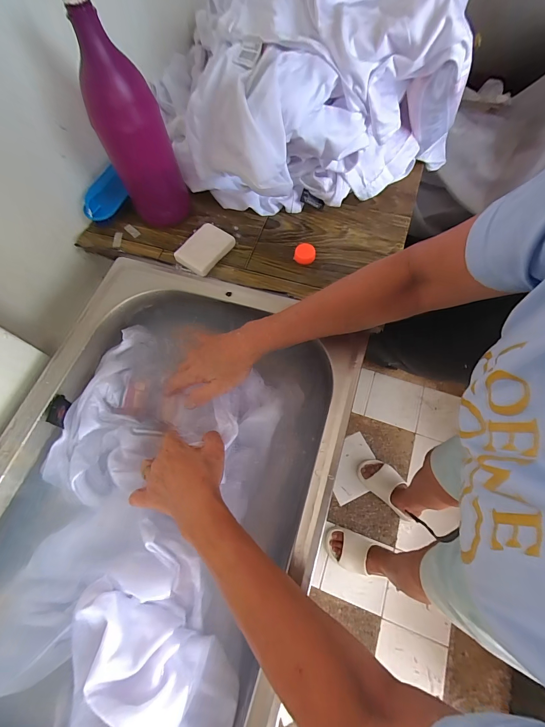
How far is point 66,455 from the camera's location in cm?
41.5

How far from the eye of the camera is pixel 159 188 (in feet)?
1.502

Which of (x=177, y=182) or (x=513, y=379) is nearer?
(x=513, y=379)

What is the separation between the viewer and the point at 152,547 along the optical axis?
35.6cm

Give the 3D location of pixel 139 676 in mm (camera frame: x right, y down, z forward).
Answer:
(-133, 313, 312)

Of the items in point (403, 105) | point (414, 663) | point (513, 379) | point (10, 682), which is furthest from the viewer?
point (414, 663)

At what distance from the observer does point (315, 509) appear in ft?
1.123

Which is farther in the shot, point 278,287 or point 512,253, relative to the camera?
point 278,287

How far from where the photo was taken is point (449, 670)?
35.75 inches

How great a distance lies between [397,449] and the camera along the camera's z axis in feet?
3.814

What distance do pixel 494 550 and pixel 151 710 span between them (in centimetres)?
34.1

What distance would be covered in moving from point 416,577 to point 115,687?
2.104 feet

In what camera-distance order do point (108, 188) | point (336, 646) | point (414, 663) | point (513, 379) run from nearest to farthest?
point (513, 379) → point (336, 646) → point (108, 188) → point (414, 663)

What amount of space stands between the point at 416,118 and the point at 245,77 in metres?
0.254

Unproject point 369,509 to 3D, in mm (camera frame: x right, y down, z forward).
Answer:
(336, 507, 1080)

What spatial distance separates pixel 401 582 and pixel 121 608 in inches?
26.91

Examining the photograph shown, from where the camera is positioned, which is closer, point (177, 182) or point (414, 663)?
point (177, 182)

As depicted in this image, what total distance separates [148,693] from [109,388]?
13.12 inches

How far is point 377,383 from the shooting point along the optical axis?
1.256m

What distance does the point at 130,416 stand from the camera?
44.6 cm

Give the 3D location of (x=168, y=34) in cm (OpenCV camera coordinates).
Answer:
(-19.8, -62.3, 58.9)

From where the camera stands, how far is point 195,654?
323 mm

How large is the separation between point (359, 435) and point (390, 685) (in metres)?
0.985
